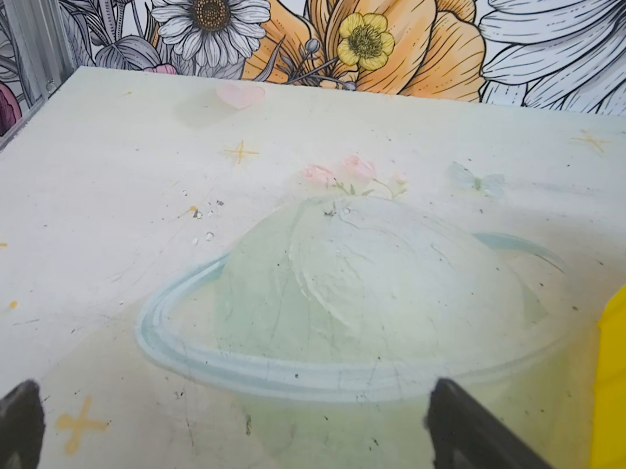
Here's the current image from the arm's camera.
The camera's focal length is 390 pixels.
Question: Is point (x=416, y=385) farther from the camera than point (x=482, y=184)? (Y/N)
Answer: N

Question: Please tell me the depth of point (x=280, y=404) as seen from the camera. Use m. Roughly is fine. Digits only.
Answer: 0.20

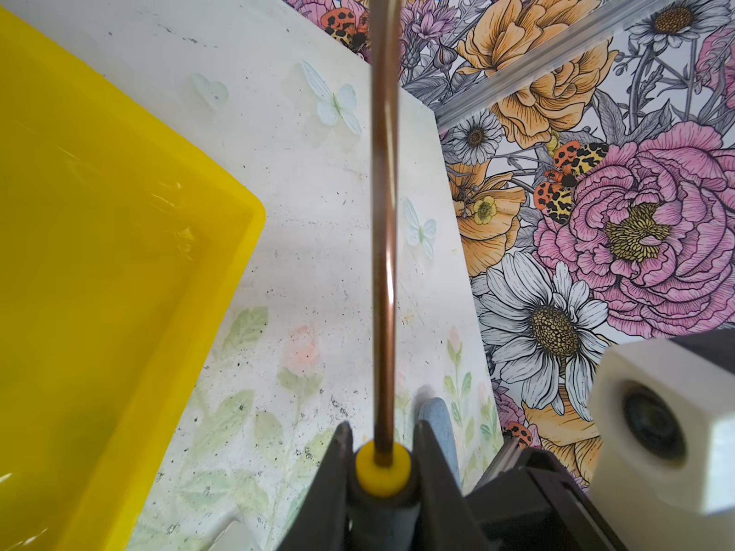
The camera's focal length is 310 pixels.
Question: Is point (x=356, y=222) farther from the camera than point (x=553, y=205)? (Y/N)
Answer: N

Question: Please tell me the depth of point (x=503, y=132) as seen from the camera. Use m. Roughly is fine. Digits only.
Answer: 0.64

